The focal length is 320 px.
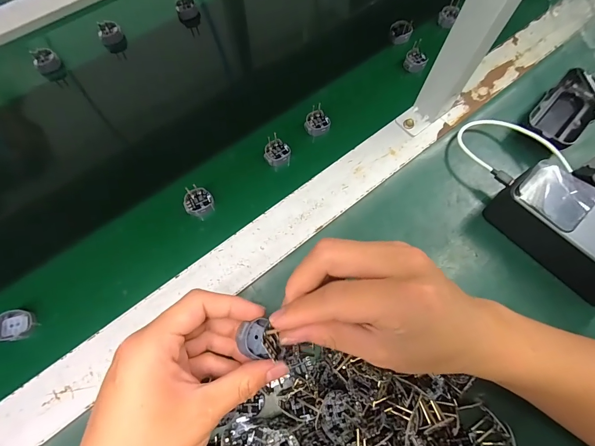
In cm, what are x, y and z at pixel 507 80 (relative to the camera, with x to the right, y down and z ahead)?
(25.1, -17.0, 38.6)

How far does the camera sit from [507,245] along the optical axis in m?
0.317

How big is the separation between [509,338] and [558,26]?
0.415 metres

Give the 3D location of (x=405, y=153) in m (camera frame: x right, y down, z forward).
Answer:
(0.118, -0.076, 0.352)

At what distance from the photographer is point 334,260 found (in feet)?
0.586

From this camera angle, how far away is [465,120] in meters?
0.370

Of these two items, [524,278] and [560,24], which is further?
[560,24]

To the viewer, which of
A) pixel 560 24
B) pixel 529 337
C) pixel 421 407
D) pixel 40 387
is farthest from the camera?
pixel 560 24

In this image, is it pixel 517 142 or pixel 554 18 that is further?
pixel 554 18

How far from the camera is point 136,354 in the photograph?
0.557 ft

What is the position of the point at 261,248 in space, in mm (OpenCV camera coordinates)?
(-35, 25, 315)

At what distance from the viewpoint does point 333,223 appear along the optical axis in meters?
0.325

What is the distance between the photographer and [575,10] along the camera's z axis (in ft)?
1.240

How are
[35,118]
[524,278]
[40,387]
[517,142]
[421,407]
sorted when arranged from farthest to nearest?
[35,118] > [517,142] > [524,278] > [40,387] > [421,407]

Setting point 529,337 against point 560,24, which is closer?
point 529,337

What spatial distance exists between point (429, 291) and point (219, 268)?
204 millimetres

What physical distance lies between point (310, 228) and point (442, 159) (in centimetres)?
16.4

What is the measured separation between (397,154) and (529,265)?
0.549 ft

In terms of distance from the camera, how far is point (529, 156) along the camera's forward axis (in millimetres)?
346

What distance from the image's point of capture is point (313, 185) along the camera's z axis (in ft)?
1.112

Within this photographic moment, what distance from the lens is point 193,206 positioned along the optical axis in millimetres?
332

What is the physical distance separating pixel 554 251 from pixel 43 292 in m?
0.482

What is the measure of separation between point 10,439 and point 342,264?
11.88 inches
